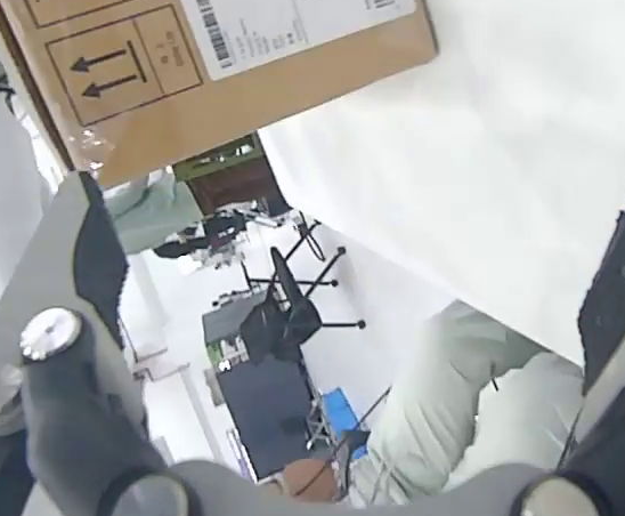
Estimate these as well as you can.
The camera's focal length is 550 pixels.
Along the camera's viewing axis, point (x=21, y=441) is 8.4 centimeters out.
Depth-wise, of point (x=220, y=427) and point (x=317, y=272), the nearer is point (x=317, y=272).
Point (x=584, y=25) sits 14.8 centimeters from the camera.
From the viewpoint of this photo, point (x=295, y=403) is 504.3 centimeters away.
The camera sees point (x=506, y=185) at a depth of 24.1 centimeters.
